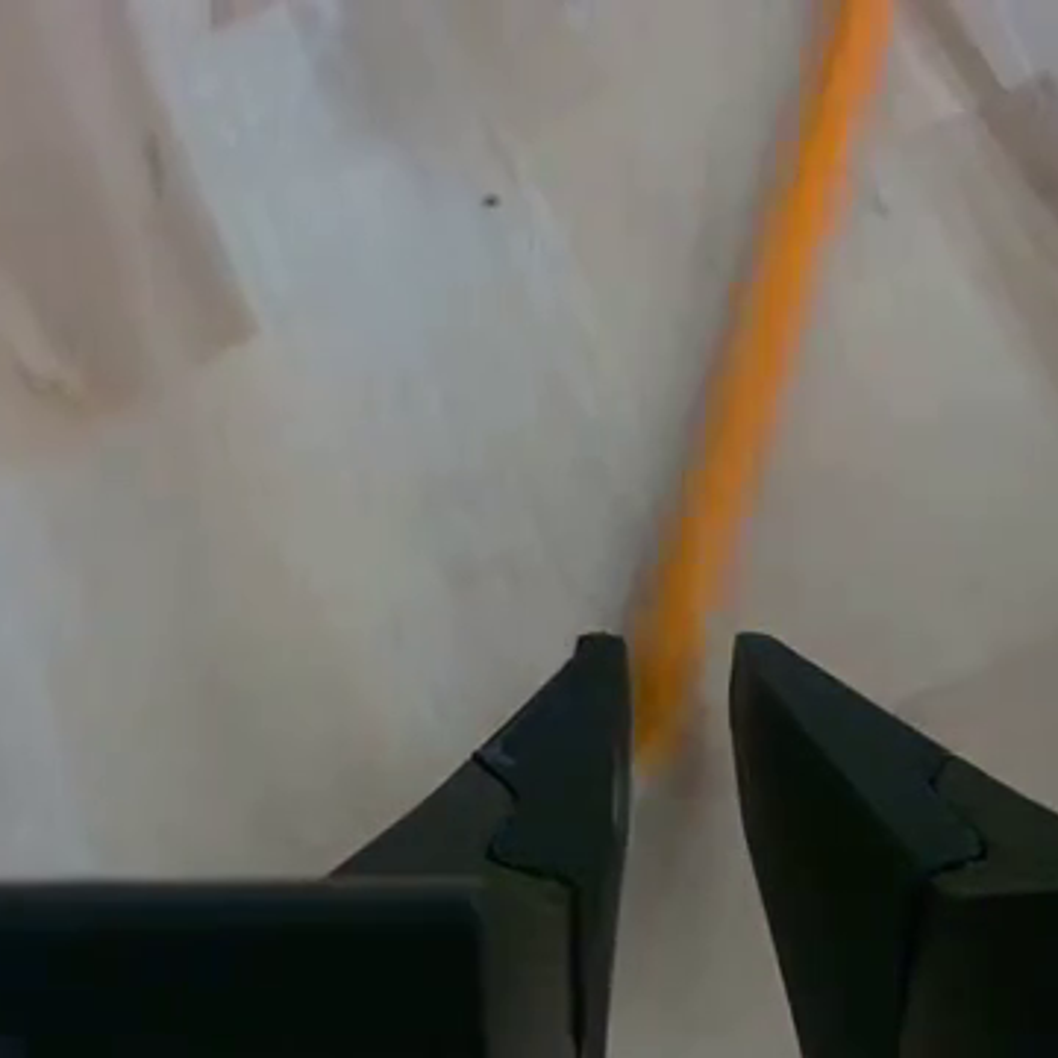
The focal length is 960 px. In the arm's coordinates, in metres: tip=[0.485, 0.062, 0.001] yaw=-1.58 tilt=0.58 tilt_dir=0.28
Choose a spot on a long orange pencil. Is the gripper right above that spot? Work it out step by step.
Long orange pencil: at (765, 327)
Where the gripper would land: (706, 694)
Error right in the picture: about 0.009 m
Error up in the picture: about 0.046 m
Picture right, in the arm's axes = (cos(yaw), sin(yaw)) = (cos(-1.58), sin(-1.58)) = (-0.009, -1.000)
Picture up, in the arm's axes = (-sin(yaw), cos(yaw)) = (1.000, -0.009)
Move = error right * picture right + error up * picture up = 0.009 * (-0.009, -1.000) + 0.046 * (1.000, -0.009) = (0.046, -0.009) m
Goal = tip + move = (0.485, 0.062) + (0.046, -0.009) = (0.531, 0.053) m
Length of the move = sqrt(0.046^2 + (-0.009)^2) = 0.047 m
Lined up (within 0.02 m)? 0.047 >= 0.02, so no
